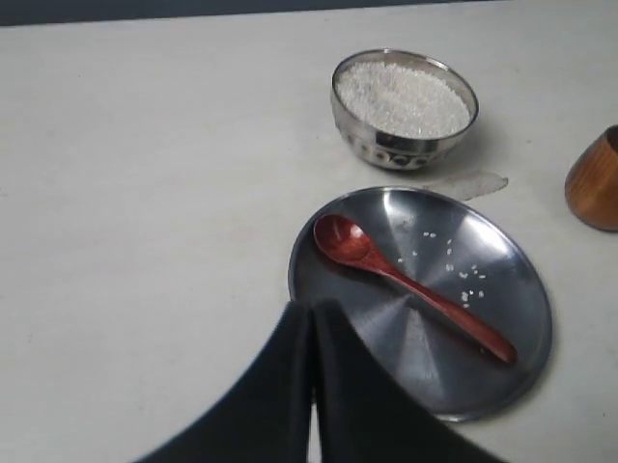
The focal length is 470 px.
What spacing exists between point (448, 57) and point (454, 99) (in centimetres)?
20.3

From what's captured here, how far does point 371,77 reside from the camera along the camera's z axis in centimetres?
49.0

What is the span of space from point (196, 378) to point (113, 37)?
0.44 m

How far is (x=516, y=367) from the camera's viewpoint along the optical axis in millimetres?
341

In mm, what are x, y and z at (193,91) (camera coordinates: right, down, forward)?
(-126, -132, 527)

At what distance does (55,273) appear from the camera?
14.02 inches

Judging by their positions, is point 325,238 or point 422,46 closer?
point 325,238

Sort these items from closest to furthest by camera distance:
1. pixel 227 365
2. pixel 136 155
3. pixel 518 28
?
1. pixel 227 365
2. pixel 136 155
3. pixel 518 28

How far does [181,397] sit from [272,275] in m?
0.11

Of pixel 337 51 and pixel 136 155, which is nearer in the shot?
pixel 136 155

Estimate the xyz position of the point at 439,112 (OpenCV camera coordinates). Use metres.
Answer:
(0.128, -0.095, 0.461)

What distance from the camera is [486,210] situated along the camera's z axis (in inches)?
18.10

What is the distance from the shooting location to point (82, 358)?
31.6cm

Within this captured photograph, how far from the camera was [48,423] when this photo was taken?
287 mm

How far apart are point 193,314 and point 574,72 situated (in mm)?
609

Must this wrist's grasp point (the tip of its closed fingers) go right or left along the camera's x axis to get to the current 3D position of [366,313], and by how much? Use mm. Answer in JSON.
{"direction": "right", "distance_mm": 43}

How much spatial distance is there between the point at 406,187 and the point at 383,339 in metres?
0.15

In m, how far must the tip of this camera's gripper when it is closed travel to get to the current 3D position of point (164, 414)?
0.22

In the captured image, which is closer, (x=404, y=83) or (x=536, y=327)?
(x=536, y=327)

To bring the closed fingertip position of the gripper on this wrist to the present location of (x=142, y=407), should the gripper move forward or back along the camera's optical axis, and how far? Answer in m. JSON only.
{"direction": "forward", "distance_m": 0.180}

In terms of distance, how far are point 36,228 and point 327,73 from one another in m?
0.36

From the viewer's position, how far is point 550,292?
1.318 feet

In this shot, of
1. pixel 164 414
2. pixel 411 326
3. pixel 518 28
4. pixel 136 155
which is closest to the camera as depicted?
pixel 164 414

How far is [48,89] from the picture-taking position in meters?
0.50

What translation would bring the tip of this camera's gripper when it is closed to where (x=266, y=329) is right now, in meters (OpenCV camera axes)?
(-0.032, 0.055, 0.227)

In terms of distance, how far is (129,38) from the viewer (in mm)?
581

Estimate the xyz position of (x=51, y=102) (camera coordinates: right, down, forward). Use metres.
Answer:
(-0.258, -0.109, 0.484)
